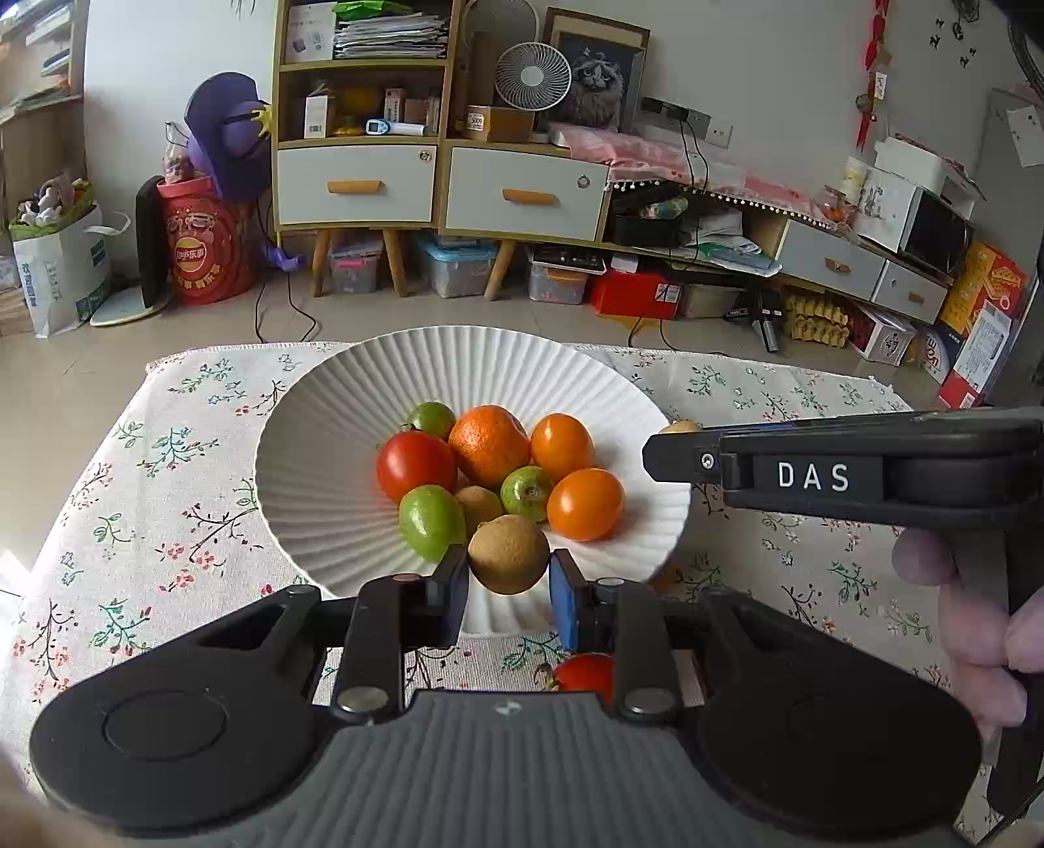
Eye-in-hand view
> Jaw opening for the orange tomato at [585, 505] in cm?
About 3.1 centimetres
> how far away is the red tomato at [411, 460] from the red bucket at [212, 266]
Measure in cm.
About 114.4 centimetres
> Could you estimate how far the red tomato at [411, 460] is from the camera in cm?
About 21.6 centimetres
